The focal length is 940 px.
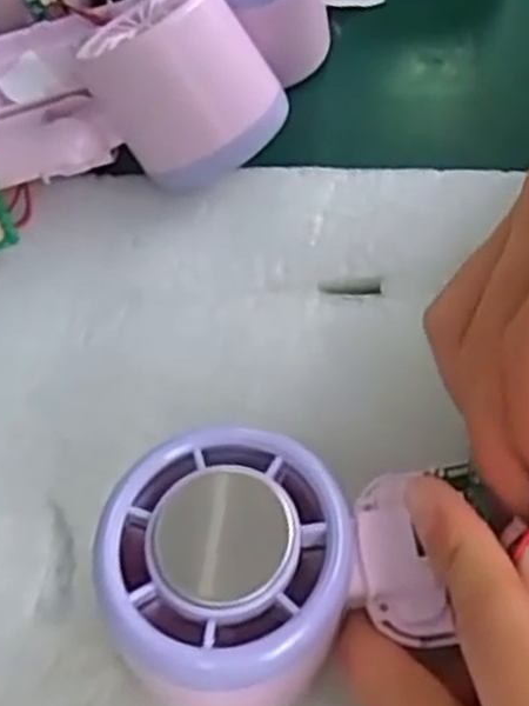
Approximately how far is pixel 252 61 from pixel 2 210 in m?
0.097

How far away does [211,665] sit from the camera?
0.204m

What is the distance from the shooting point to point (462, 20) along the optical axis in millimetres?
380

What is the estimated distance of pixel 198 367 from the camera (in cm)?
29.8

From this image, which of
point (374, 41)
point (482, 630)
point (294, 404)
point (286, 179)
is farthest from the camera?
point (374, 41)

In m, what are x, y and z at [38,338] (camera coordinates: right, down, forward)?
(-0.071, -0.006, 0.314)

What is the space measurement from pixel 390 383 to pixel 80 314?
0.340 feet

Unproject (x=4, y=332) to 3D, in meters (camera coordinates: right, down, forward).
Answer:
(-0.083, -0.008, 0.317)

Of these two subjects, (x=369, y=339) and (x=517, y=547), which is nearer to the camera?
(x=517, y=547)

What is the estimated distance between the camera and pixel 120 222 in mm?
332

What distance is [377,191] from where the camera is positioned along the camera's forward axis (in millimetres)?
321

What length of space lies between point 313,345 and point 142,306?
2.25 inches

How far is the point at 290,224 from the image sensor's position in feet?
1.044

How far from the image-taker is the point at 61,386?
0.996 ft

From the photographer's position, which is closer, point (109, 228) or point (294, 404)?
point (294, 404)

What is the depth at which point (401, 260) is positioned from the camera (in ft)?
1.009

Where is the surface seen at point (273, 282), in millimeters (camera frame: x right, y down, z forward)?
(3, -23, 310)

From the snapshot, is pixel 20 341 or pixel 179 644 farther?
pixel 20 341

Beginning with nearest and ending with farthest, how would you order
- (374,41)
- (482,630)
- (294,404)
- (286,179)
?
1. (482,630)
2. (294,404)
3. (286,179)
4. (374,41)

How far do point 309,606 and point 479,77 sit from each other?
24.4cm

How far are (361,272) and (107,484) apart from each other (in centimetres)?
10.2

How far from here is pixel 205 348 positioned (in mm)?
301

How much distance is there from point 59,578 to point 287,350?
0.090 metres
